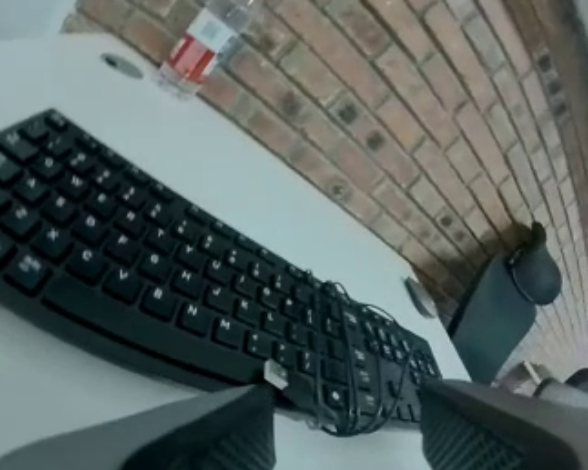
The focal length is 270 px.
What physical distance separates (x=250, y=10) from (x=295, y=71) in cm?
14.0

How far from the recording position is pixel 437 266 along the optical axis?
74.2 centimetres

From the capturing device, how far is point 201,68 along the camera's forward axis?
0.37 m

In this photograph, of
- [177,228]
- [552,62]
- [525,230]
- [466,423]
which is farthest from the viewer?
[525,230]

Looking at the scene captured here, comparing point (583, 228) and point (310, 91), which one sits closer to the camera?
point (310, 91)

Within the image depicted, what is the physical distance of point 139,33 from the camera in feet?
1.33

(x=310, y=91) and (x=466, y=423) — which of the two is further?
(x=310, y=91)

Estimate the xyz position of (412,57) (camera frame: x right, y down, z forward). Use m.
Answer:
(0.211, -0.343, 0.443)

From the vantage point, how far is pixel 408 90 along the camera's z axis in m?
0.48

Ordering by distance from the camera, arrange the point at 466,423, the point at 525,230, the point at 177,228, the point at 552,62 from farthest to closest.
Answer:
1. the point at 525,230
2. the point at 552,62
3. the point at 177,228
4. the point at 466,423

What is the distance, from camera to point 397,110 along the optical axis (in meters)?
0.50

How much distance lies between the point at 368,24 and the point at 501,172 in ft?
1.58

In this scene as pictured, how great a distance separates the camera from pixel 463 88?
1.546 feet

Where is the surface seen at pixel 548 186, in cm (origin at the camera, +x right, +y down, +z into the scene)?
(74.1, -16.0, 60.1)

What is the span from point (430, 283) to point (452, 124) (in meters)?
0.48

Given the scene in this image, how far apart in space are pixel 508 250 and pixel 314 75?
0.79m

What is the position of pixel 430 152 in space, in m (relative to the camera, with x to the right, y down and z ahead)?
(0.297, -0.190, 0.551)

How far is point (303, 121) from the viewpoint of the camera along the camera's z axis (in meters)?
0.51

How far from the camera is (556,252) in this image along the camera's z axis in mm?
755

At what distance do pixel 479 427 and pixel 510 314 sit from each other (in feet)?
2.90

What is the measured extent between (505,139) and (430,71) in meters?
0.27

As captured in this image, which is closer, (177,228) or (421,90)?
(177,228)

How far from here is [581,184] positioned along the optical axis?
1.956ft
